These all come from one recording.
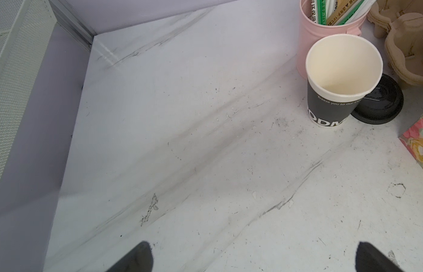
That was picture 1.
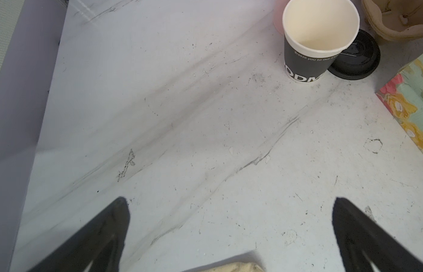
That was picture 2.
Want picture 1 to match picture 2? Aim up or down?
Down.

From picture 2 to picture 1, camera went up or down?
Up.

